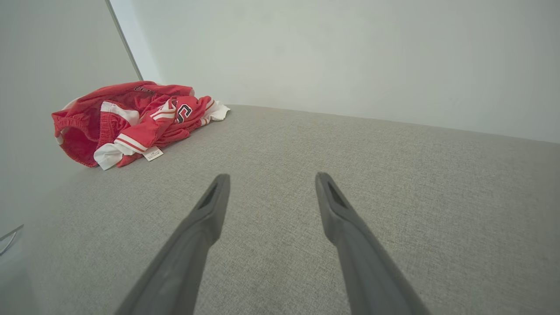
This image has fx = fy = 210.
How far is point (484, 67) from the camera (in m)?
0.38
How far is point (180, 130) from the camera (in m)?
0.40
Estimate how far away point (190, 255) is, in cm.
6.9
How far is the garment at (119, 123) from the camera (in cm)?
37.9
